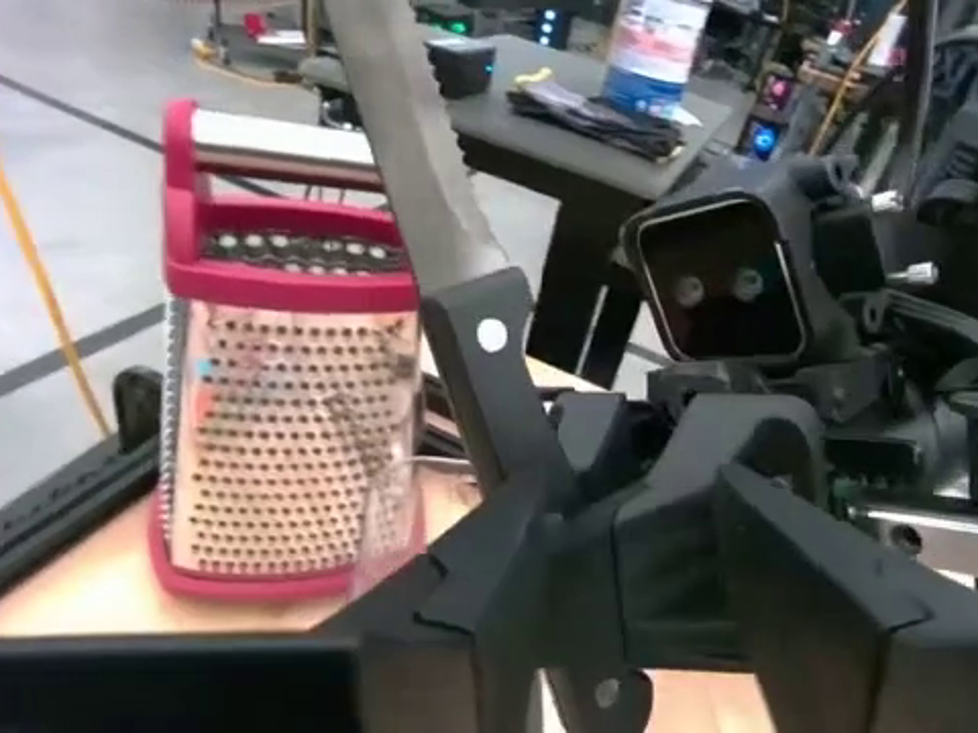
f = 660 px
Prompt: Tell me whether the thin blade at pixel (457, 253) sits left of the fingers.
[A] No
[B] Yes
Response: [B] Yes

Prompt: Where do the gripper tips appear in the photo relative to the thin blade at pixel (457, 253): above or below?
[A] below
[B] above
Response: [A] below

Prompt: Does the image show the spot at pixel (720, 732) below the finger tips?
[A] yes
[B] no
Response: [A] yes

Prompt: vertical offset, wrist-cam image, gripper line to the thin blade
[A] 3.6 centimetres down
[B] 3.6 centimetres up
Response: [B] 3.6 centimetres up

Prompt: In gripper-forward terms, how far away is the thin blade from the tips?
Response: 1.8 centimetres

